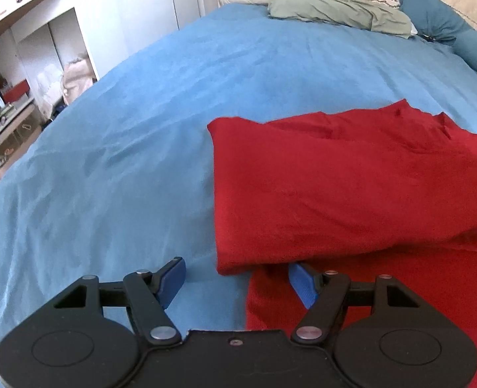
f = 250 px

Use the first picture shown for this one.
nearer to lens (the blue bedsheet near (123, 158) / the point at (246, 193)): point at (246, 193)
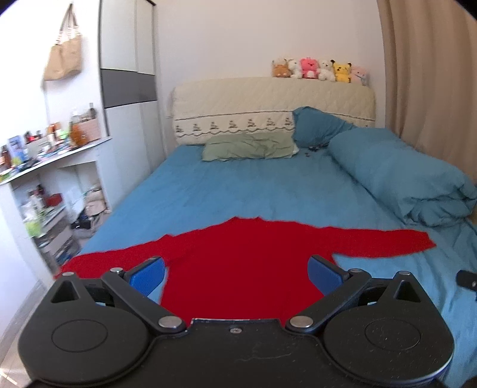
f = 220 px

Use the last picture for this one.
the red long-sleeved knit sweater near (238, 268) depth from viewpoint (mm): 568
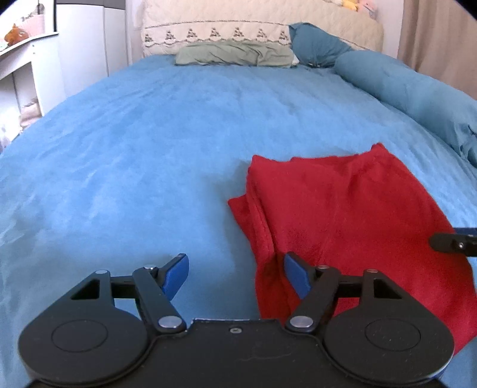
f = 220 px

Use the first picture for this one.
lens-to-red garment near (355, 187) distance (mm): 166
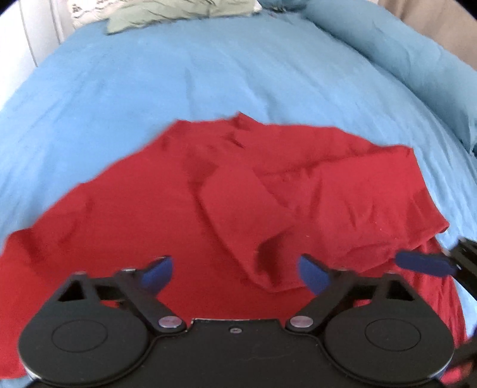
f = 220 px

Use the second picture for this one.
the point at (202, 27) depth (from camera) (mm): 1508
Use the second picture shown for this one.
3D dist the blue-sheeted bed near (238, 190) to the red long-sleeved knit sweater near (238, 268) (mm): 512
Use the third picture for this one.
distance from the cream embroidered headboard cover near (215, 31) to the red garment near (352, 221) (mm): 1539
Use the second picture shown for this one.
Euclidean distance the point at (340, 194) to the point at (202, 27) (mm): 1847
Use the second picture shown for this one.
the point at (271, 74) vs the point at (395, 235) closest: point at (395, 235)
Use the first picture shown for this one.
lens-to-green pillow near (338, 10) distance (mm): 729
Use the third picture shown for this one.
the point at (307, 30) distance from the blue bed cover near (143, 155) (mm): 1508
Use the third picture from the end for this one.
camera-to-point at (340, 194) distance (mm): 919
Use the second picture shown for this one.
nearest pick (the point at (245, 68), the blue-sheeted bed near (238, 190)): blue-sheeted bed near (238, 190)
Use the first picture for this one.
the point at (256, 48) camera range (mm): 453
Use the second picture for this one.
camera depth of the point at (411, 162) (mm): 723
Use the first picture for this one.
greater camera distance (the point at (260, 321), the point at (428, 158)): point at (428, 158)
